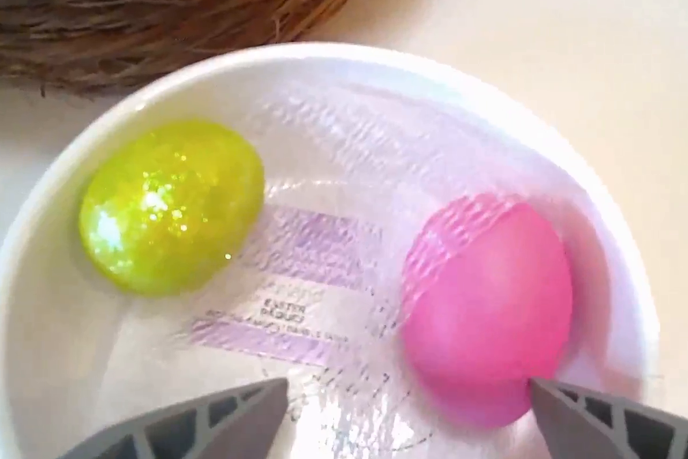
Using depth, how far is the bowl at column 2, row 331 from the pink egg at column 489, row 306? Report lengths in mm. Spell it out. Ninety-eight millimetres.
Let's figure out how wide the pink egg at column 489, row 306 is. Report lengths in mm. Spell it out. Forty-one millimetres.
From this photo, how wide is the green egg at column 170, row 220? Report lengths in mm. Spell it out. Forty-three millimetres.
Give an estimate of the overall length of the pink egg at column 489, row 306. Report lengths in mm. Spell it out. Fifty-eight millimetres.
